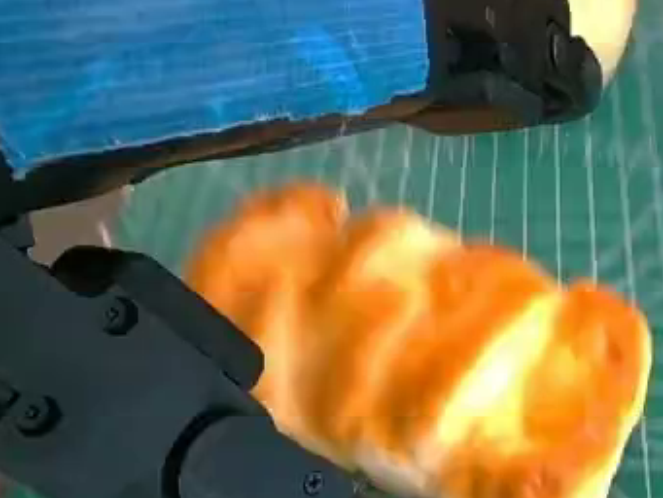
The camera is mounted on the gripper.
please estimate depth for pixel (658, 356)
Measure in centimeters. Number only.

18.4

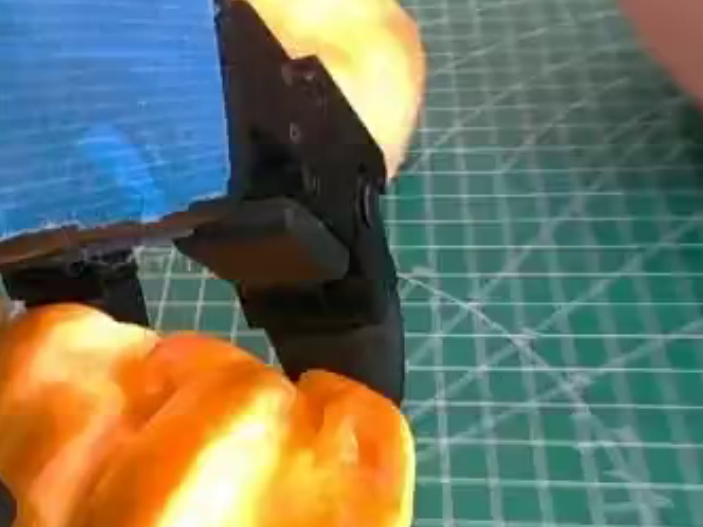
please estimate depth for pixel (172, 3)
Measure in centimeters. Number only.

8.3

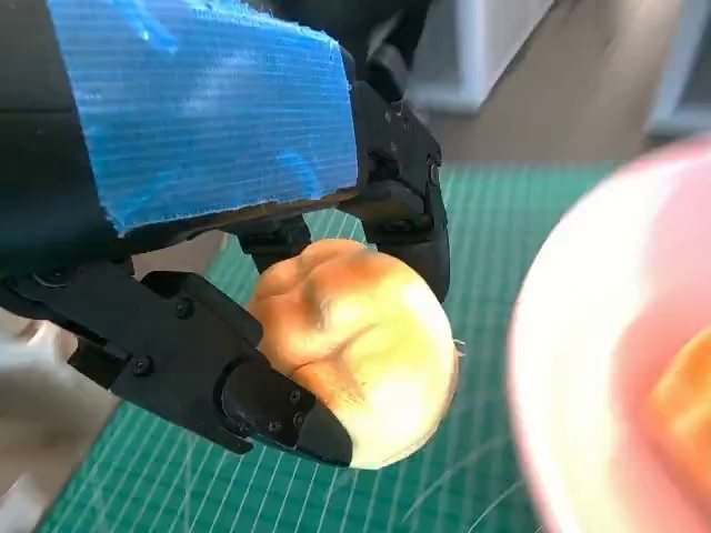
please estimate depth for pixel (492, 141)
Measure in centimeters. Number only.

142.6

